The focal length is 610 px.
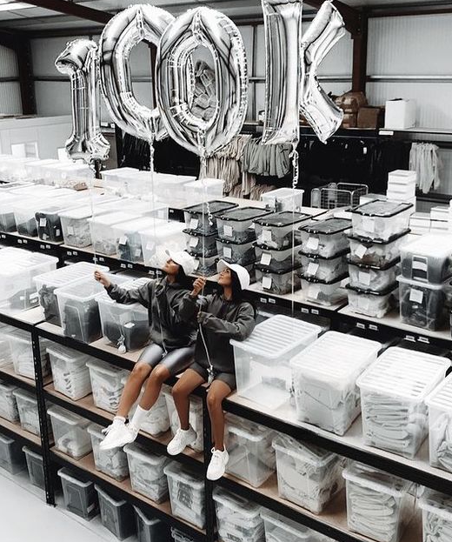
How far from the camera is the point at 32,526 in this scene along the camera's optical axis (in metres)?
4.25

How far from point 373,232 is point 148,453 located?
2.00 meters

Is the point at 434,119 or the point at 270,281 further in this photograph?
the point at 434,119

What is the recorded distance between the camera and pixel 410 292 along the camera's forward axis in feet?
12.5

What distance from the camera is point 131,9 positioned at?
3.68 metres

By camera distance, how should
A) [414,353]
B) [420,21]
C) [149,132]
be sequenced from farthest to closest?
[420,21]
[149,132]
[414,353]

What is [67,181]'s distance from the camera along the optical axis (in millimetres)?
7920

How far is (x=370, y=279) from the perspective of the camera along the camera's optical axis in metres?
3.98

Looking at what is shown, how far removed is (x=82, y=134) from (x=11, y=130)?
915 centimetres

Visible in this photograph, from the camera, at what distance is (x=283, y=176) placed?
1061cm

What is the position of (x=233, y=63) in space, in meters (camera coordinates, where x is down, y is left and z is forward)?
(-1.07, -0.04, 3.11)

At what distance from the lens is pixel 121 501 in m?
4.02

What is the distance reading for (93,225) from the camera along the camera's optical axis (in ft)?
17.9

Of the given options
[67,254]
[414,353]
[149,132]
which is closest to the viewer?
[414,353]

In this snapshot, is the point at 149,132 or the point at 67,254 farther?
the point at 67,254

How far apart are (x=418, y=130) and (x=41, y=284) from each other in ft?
21.3

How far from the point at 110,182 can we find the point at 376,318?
4554 millimetres

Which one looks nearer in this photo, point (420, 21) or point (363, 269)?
point (363, 269)

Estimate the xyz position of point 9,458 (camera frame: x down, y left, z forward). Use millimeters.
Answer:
(1432, 1657, 4713)

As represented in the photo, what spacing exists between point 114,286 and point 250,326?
0.99m

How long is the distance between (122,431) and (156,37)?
7.84 ft

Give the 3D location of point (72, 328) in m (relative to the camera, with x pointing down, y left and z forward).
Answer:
(0.37, 0.99, 3.94)

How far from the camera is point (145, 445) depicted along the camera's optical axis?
3.79 meters
